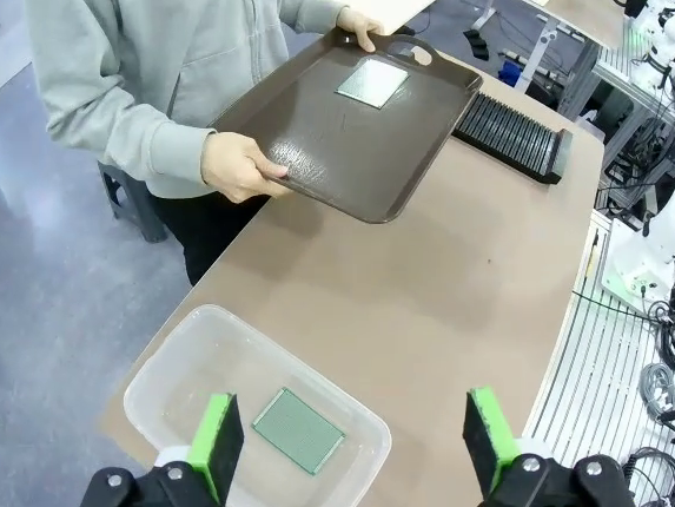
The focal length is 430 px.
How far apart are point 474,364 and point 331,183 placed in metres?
0.381

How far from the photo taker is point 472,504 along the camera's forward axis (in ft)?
1.813

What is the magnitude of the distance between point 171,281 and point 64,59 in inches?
49.55

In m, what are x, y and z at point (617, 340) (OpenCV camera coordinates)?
(0.678, 0.205, 0.859)

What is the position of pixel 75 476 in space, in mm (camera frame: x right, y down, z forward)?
(-964, 798, 1187)

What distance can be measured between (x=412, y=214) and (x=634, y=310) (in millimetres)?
658

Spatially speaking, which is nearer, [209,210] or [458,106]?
[458,106]

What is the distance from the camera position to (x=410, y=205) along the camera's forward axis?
2.655 ft

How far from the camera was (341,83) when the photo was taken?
0.659m

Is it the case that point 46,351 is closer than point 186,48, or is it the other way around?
point 186,48

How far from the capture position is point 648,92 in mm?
1430

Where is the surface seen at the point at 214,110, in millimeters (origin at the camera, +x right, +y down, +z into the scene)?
(-203, -237, 659)

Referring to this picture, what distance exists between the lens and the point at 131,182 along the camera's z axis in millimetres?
1418

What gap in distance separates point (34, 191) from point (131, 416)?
1.859 m

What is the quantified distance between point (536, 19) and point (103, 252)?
12.508 ft

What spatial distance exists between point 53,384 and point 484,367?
1545 millimetres

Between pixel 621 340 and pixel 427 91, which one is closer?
pixel 427 91

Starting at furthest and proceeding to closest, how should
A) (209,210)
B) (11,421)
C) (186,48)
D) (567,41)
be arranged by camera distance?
(567,41)
(11,421)
(209,210)
(186,48)

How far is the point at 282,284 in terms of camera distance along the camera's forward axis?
70.5 centimetres

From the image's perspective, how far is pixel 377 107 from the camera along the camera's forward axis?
2.048ft

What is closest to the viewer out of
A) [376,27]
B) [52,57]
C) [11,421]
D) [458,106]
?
[52,57]

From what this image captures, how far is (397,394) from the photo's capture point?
2.073 feet

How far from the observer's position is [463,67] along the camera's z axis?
64.2cm
